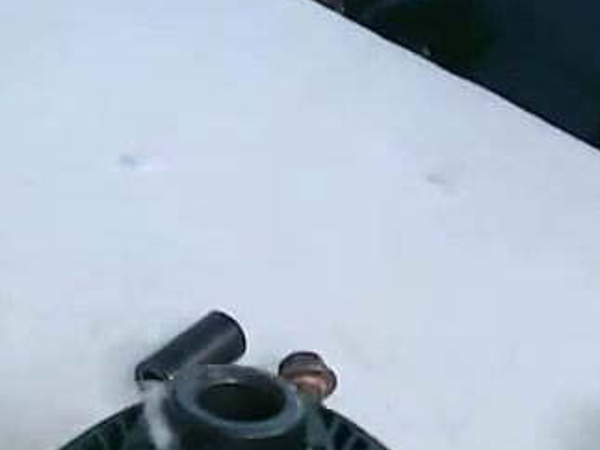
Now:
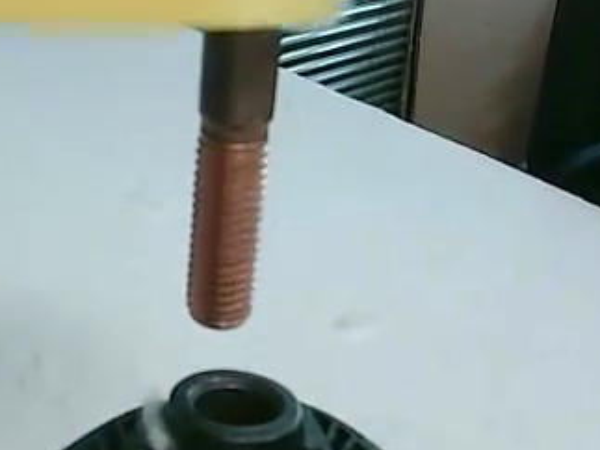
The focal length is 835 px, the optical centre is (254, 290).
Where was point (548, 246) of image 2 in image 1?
[342, 83]
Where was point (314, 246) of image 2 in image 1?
[99, 79]
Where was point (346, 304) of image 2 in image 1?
[131, 142]
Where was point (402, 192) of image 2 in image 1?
[196, 23]
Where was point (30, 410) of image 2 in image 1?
out of view
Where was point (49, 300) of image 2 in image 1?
out of view
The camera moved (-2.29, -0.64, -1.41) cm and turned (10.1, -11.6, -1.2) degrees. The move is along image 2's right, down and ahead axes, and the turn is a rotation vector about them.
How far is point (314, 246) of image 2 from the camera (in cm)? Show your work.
Match in image 1: (99, 79)
Lens distortion: small
Without the rotation = (99, 79) rotated by (-10.1, 11.6, 1.2) degrees = (275, 232)
Disparity in x = 275 − 314 = -39 px
Pixels from centre = 275 − 254 = 21 px
Depth = (focal length × move right − pixels from centre × move ahead) / disparity = (835 × (-2.29) − 21 × (-1.41)) / (-39) = (-1912.15 − (-29.61)) / (-39) = -1882.54 / (-39) = 48.3 cm
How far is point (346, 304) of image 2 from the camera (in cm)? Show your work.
Match in image 1: (131, 142)
Lens distortion: small
Without the rotation = (131, 142) rotated by (-10.1, 11.6, 1.2) degrees = (303, 291)
Disparity in x = 303 − 346 = -43 px
Pixels from centre = 303 − 254 = 49 px
Depth = (focal length × move right − pixels from centre × move ahead) / disparity = (835 × (-2.29) − 49 × (-1.41)) / (-43) = (-1912.15 − (-69.09)) / (-43) = -1843.06 / (-43) = 42.9 cm
